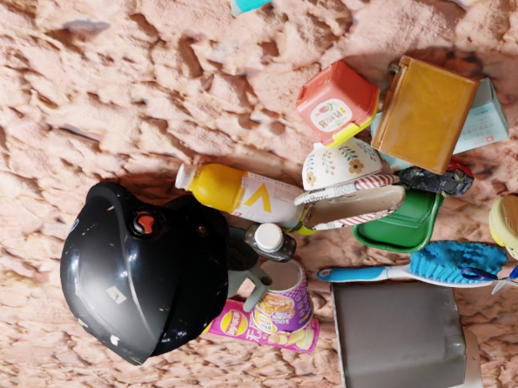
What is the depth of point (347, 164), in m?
1.078
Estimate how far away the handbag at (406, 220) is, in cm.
121.4
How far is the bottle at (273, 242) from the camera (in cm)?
119.2
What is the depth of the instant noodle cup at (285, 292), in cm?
136.5
